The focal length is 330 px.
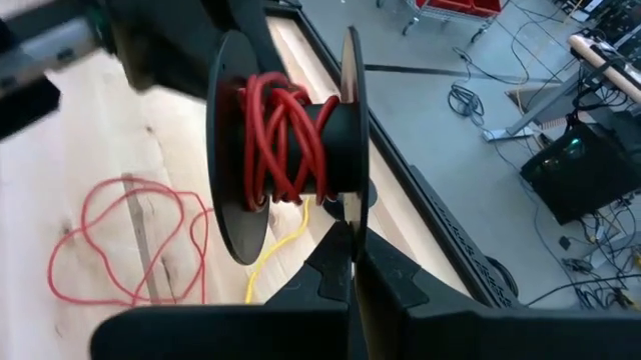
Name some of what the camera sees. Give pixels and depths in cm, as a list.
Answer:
- black reel (344,150): 9.6 cm

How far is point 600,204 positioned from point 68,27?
258.3 centimetres

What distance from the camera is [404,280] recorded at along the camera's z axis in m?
0.07

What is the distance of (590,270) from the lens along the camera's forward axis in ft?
6.27

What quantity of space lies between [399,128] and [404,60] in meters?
0.88

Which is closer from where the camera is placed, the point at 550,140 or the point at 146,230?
the point at 146,230

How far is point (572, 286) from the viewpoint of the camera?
177.5 centimetres

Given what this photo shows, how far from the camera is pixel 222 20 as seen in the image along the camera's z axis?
0.14m

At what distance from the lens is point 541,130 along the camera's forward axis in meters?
2.81

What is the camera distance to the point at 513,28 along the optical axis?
3.98m

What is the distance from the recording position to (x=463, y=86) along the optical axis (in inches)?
107.75

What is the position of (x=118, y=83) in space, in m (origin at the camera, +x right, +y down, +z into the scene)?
(-0.252, -0.122, 0.398)

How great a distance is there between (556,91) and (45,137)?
9.055 feet

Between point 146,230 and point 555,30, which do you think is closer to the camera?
point 146,230

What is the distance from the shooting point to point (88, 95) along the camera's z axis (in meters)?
0.37

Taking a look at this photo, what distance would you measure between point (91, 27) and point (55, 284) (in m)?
0.24

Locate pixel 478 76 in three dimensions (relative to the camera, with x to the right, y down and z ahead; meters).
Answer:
(1.460, -0.984, 3.014)

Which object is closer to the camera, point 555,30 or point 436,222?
point 436,222
